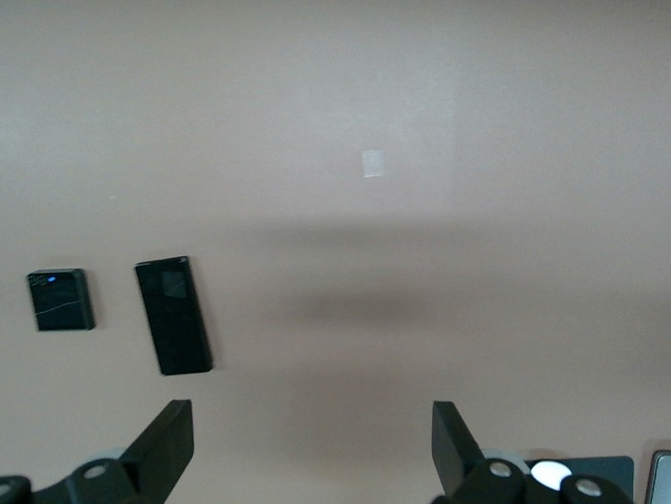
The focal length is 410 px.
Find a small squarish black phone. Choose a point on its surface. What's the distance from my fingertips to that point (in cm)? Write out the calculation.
Where the fingertips would meet: pixel (313, 410), depth: about 16.4 cm
Small squarish black phone: pixel (62, 301), depth: about 53.2 cm
Ahead = object depth - fingertip depth = 53.2 - 16.4 = 36.8 cm
Right of the fingertips: about -35.5 cm
Down from the fingertips: about -0.3 cm
Total distance = sqrt(ahead^2 + right^2 + down^2) = sqrt(36.8^2 + (-35.5)^2 + (-0.3)^2) = 51.1 cm
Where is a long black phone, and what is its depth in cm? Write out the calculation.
Location: (173, 315)
Edge pixels: (160, 260), (188, 373)
Span in pixels = sqrt((188 - 160)^2 + (373 - 260)^2) = 116 px
Real span: about 15.5 cm
Distance from the camera = focal length * real span / span in pixels = 410 * 15.5 / 116 = 54.8 cm
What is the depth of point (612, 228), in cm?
46.4
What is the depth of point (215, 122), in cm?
47.6
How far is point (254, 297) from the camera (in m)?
0.520
